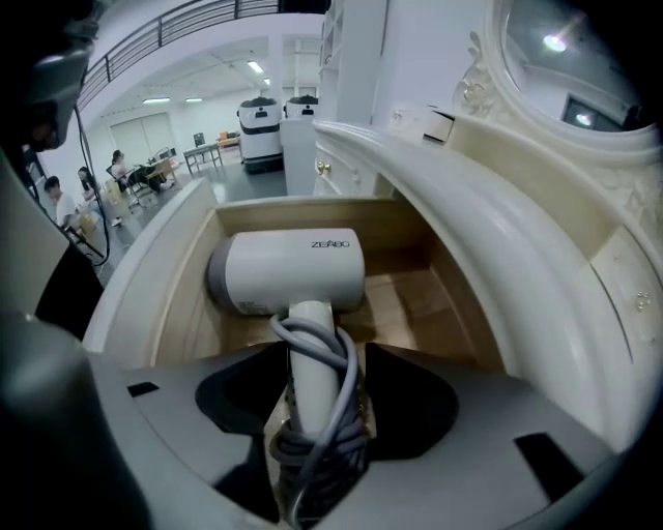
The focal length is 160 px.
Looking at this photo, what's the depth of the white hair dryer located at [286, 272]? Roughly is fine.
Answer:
109 mm
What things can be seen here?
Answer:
A hair dryer with a cord, an open drawer, a white dresser, a mirror, gripper jaws, people, tables, a railing and ceiling lights.
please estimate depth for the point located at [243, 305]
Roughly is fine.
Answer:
114 mm
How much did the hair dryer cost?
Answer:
Can't tell from the photo.
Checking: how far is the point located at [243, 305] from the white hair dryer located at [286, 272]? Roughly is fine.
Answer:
46 mm
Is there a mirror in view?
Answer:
Yes, at the upper right.
